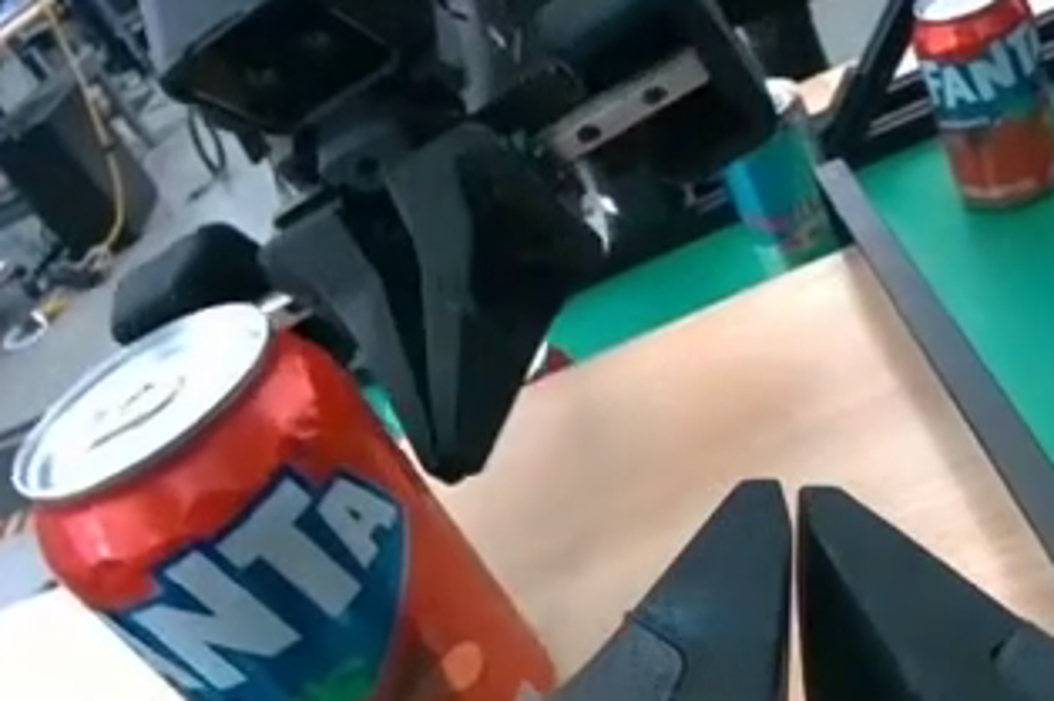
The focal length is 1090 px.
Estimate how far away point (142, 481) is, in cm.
17.7
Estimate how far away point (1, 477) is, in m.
2.961
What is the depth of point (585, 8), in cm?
25.3
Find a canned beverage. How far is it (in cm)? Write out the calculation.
Position in the image: (246, 528)
Endpoints: (149, 659), (413, 470)
Apparent span = sqrt((413 - 149)**2 + (659 - 470)**2) = 325 px
Physical span ~ 5.5 cm
Depth = focal length * physical span / apparent span = 1090 * 5.5 / 325 = 18.4 cm
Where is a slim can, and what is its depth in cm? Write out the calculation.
Position in the image: (975, 38)
Endpoints: (935, 108), (1044, 75)
Apparent span = sqrt((1044 - 935)**2 + (108 - 75)**2) = 114 px
Physical span ~ 6.1 cm
Depth = focal length * physical span / apparent span = 1090 * 6.1 / 114 = 58.3 cm
